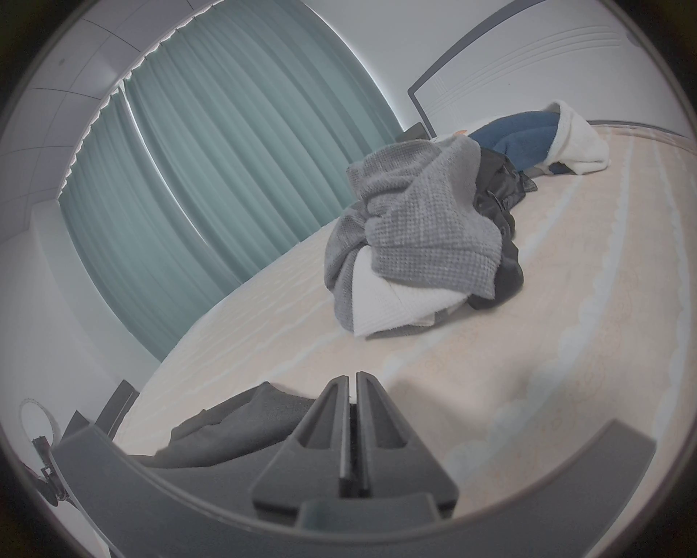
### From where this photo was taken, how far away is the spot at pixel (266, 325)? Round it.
It's 32 cm away.

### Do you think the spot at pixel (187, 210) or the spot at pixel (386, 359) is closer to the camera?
The spot at pixel (386, 359) is nearer.

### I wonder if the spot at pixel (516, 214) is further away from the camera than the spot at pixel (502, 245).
yes

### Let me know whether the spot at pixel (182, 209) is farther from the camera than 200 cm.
no

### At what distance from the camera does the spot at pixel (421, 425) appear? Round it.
Roughly 8 cm.

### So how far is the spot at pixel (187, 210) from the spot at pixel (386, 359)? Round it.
Straight line: 167 cm.

